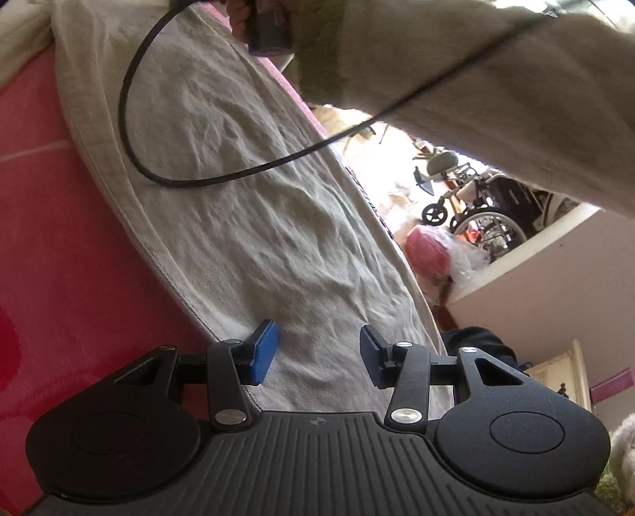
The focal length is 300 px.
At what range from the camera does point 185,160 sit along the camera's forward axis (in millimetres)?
169

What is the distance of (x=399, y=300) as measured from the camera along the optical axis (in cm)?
24.2

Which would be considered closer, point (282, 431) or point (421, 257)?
point (282, 431)

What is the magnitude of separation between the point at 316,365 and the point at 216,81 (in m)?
0.26

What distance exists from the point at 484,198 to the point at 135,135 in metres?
1.75

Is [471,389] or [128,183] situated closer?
[471,389]

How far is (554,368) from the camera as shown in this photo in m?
0.78

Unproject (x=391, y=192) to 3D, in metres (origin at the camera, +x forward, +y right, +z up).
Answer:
(1.800, 0.447, 0.419)

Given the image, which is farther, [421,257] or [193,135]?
[421,257]

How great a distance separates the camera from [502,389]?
0.06 meters

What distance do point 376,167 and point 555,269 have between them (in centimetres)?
128.1

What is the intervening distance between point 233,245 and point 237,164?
0.219 ft

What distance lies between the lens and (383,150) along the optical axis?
2066mm

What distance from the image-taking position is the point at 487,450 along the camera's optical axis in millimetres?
45

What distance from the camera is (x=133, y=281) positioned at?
0.13 meters

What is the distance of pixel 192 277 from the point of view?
14.2 centimetres

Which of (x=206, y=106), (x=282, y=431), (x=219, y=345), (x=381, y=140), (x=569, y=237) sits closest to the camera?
(x=282, y=431)

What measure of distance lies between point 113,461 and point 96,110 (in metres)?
0.19

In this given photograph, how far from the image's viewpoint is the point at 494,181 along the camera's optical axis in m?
1.39

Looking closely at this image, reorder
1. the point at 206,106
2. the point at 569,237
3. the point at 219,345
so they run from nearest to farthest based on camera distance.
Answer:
the point at 219,345, the point at 206,106, the point at 569,237

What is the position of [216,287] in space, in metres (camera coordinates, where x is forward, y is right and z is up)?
(0.149, -0.056, -0.016)

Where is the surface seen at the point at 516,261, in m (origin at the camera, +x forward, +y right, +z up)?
(1.028, 0.809, -0.015)

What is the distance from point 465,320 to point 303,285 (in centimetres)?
126.8
